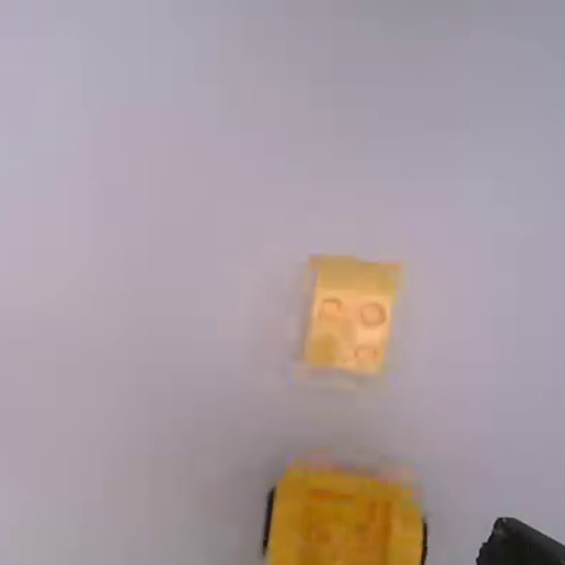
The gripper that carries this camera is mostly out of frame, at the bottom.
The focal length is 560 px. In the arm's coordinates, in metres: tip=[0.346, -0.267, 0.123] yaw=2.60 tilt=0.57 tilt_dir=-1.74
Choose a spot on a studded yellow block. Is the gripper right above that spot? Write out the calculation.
Studded yellow block: pixel (348, 328)
Going straight down, the gripper lands at: (288, 450)
Offset right in the picture ~ 0.026 m
Offset up in the picture ~ 0.050 m
Picture right, in the arm's axes = (cos(yaw), sin(yaw)) = (cos(2.60), sin(2.60)) = (-0.857, 0.516)
Picture up, in the arm's axes = (-sin(yaw), cos(yaw)) = (-0.516, -0.857)
Move = offset right * picture right + offset up * picture up = 0.026 * (-0.857, 0.516) + 0.050 * (-0.516, -0.857) = (-0.048, -0.029) m
Target = tip + move = (0.346, -0.267) + (-0.048, -0.029) = (0.298, -0.296) m
Distance to move = sqrt((-0.048)**2 + (-0.029)**2) = 0.056 m
Lined up (within 0.02 m)? 0.056 >= 0.02, so no
